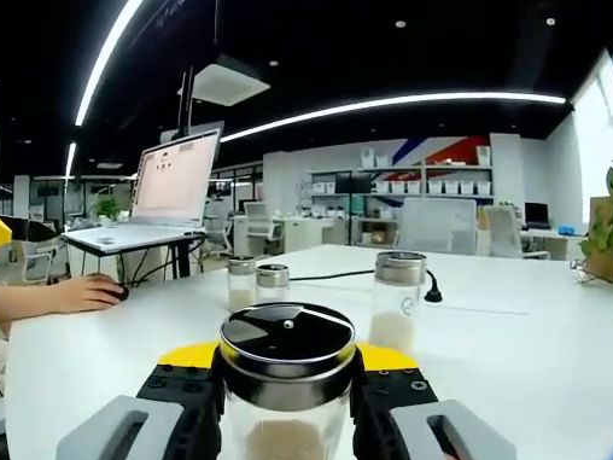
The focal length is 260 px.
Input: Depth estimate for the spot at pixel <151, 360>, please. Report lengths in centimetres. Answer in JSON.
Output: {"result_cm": 22.5}
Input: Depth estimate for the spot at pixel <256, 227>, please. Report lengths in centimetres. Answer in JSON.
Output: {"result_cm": 394.0}
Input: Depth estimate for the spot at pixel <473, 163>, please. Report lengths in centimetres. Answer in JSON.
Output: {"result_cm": 398.7}
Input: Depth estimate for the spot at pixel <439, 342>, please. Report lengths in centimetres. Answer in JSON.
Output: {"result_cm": 28.6}
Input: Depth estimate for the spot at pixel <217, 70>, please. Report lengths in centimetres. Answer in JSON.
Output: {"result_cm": 236.3}
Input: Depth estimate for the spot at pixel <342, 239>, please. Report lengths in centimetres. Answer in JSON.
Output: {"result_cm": 435.5}
